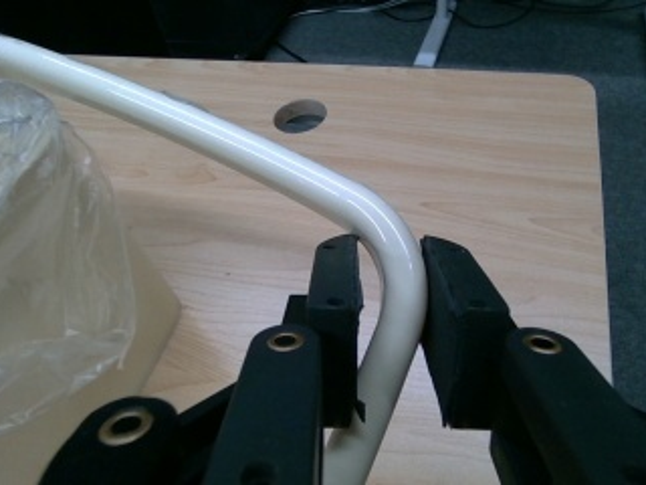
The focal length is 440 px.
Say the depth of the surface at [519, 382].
62 mm
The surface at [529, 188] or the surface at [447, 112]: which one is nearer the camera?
the surface at [529, 188]
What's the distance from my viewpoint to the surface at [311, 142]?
382 mm
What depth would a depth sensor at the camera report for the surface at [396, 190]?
331 mm
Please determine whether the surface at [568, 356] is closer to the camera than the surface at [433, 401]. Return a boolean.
true
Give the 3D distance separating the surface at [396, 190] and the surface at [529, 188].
97 mm
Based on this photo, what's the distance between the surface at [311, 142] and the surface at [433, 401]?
238 mm
